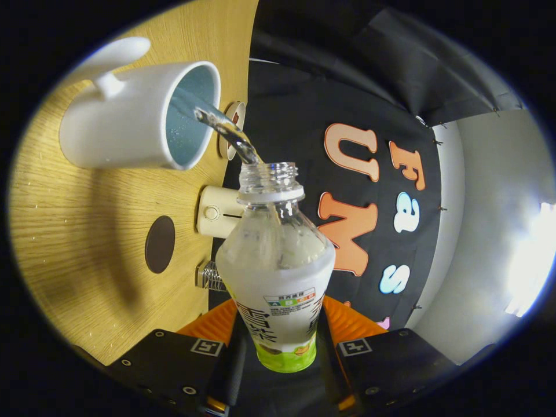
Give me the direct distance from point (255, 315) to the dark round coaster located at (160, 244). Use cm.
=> 22.0
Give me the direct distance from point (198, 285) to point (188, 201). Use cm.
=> 25.6
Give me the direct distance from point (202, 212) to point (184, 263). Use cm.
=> 13.3
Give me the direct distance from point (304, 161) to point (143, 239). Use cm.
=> 62.8
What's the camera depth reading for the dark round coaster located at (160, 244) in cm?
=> 23.7
